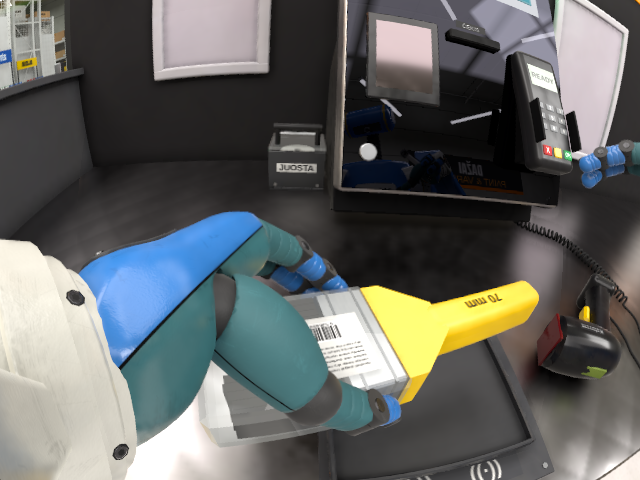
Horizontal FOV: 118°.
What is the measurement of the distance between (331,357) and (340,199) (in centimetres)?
32.5

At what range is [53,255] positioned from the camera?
1.161 ft

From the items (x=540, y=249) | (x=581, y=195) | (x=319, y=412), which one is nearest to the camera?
(x=319, y=412)

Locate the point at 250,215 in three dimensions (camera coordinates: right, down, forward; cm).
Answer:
(-3.0, -1.1, 13.1)

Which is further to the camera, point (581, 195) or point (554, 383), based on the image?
point (581, 195)

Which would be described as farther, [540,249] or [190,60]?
[190,60]

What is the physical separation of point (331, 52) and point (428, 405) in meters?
0.63

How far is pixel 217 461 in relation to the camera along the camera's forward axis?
0.18 m

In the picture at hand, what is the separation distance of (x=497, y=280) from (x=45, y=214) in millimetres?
808

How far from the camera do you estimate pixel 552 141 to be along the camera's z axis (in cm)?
32.4

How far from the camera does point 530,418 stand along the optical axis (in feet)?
0.67

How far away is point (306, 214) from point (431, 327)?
0.34m

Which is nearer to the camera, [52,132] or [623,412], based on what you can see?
[623,412]

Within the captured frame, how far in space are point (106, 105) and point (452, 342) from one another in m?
0.82

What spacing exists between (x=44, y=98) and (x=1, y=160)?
0.18 meters

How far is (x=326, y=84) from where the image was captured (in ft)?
1.96

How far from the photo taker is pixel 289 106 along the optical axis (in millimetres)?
623

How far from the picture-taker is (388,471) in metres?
0.17

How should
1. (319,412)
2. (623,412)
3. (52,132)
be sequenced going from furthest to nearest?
(52,132)
(623,412)
(319,412)

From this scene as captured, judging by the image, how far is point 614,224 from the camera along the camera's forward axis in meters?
0.57

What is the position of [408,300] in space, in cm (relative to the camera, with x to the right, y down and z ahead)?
(5.6, 3.8, 18.8)

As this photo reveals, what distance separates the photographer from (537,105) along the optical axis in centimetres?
30.8

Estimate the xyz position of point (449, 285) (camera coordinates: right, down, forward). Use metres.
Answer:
(0.162, 0.057, 0.362)
